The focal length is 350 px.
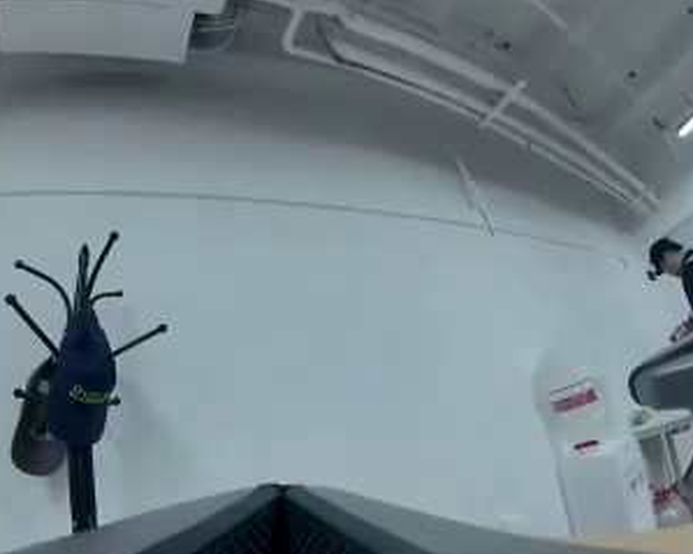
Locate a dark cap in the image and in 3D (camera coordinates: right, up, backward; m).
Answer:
(82, 381), at (-0.469, -0.181, -0.494)

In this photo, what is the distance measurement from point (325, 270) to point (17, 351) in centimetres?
102.6

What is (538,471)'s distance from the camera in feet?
4.33

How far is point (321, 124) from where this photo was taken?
1868 millimetres

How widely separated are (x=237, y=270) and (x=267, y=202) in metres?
0.36

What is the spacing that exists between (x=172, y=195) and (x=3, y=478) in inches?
40.45

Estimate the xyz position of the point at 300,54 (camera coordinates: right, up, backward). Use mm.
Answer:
(-172, 1001, -1454)

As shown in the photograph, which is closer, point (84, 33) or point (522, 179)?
point (84, 33)

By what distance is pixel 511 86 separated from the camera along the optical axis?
1.93 metres

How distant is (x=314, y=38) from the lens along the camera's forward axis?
1560 millimetres

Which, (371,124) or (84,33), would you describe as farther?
(371,124)

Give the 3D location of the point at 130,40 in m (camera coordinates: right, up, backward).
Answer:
(-0.841, 1.032, -1.167)

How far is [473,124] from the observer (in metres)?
3.13

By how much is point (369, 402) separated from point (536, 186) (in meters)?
2.81

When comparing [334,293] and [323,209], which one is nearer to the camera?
[334,293]

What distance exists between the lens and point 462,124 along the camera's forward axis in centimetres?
297.9

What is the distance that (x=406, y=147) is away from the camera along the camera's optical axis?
2.17 m

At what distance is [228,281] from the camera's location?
3.520 ft
